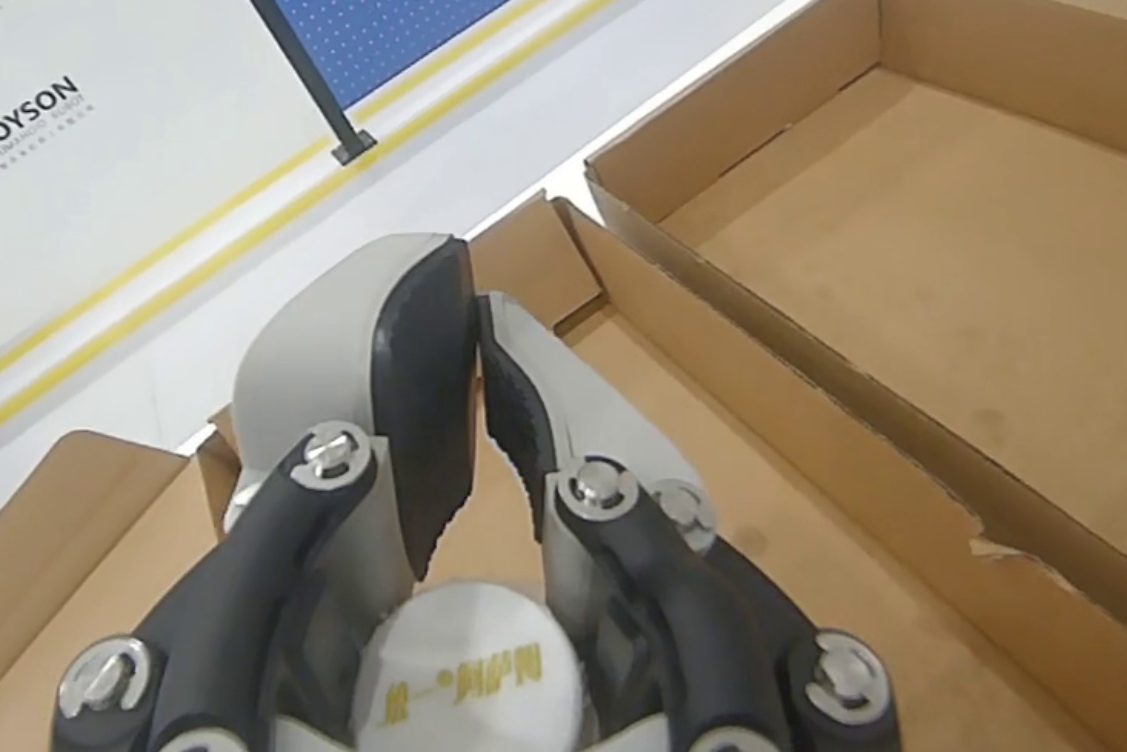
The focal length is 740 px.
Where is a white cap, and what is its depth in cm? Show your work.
Position in the image: (466, 683)
Opposite edges: (359, 678), (581, 678)
Size in pixels = 581 - 359 = 222 px
Real size ~ 2.8 cm
Distance = focal length * real size / size in pixels = 740 * 2.8 / 222 = 9.3 cm
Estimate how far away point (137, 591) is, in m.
0.328
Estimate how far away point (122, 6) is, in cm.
194.7
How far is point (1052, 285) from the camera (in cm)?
31.0
